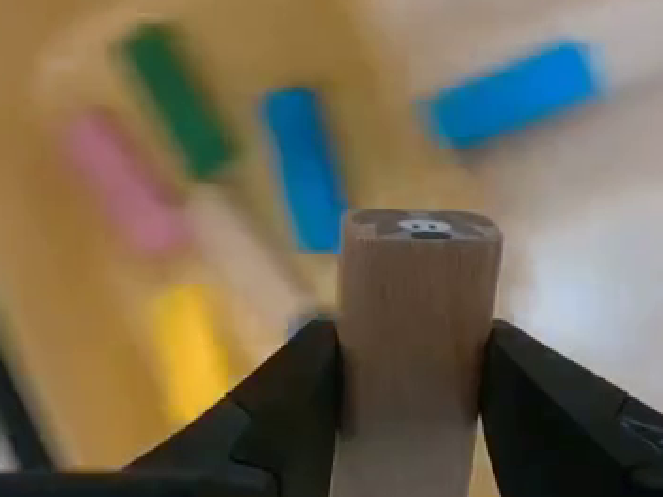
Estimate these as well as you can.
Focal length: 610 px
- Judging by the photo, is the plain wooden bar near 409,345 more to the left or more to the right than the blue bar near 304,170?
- right
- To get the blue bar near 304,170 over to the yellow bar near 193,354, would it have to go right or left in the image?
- left
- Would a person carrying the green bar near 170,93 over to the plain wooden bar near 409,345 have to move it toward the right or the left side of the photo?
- right
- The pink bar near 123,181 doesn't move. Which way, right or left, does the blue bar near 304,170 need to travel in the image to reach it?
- left
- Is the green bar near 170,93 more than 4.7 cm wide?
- no
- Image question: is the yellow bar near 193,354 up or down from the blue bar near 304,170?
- down
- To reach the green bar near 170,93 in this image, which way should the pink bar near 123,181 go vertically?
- up
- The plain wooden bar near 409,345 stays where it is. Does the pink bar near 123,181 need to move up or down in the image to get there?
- down
